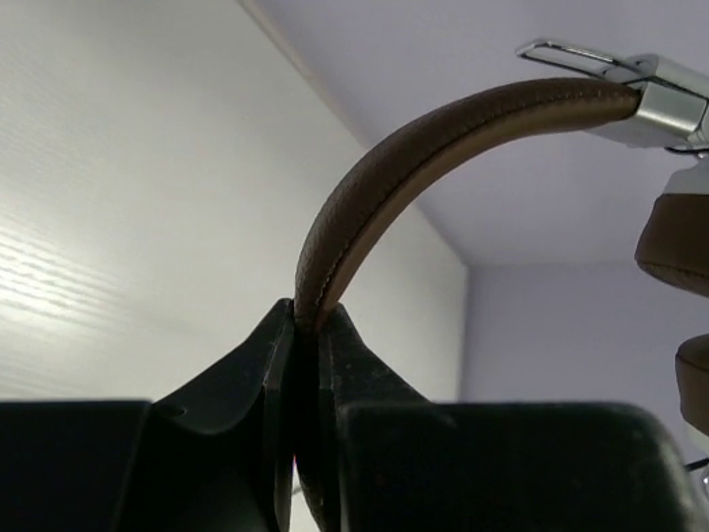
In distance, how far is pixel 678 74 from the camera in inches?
5.07

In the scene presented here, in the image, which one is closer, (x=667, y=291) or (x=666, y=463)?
(x=666, y=463)

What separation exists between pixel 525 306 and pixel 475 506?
0.941 metres

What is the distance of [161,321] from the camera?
368 millimetres

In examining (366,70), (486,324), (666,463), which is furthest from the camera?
(486,324)

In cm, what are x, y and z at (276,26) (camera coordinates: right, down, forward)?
(-7.5, -23.0, 50.0)

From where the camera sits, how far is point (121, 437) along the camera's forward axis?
3.4cm

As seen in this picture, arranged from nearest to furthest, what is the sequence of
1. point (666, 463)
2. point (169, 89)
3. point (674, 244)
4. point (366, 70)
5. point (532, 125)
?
point (666, 463) → point (532, 125) → point (674, 244) → point (169, 89) → point (366, 70)

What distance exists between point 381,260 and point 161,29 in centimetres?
38.6

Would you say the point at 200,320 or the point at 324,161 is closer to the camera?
the point at 200,320

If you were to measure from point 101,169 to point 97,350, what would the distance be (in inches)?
4.49

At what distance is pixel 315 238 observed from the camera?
122mm

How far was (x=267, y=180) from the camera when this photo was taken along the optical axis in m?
0.479

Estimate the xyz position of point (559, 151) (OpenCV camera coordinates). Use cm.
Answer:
(24.2, -13.6, 63.6)

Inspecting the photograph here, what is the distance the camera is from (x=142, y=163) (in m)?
0.357

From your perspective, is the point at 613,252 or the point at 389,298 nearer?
the point at 389,298

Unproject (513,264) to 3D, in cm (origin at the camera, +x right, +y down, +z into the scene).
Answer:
(28.3, -0.3, 96.4)

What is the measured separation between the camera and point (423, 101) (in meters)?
0.581

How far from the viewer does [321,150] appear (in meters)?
0.562

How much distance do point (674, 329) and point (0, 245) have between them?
2.822 feet

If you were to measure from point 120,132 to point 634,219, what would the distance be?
2.261ft

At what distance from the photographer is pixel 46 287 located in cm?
29.6
